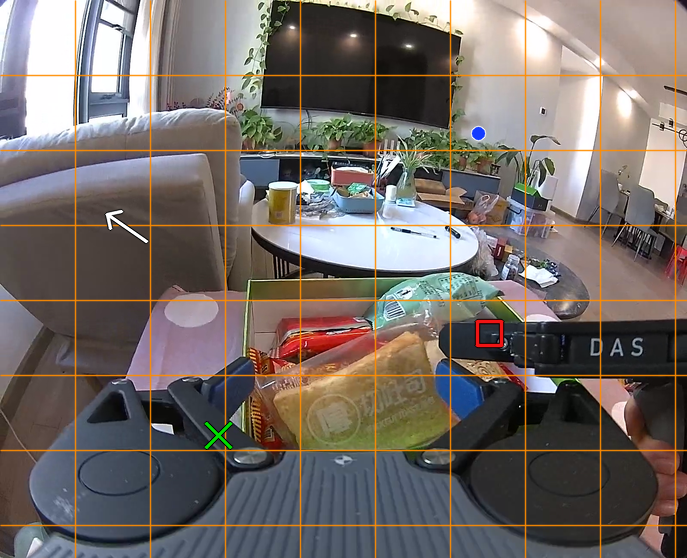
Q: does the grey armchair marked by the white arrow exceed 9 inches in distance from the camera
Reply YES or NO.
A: YES.
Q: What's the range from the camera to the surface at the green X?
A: 2.6 inches.
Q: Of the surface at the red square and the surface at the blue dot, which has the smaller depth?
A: The surface at the red square.
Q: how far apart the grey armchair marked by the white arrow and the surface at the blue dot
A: 122.2 inches.
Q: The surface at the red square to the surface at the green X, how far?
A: 4.3 inches.
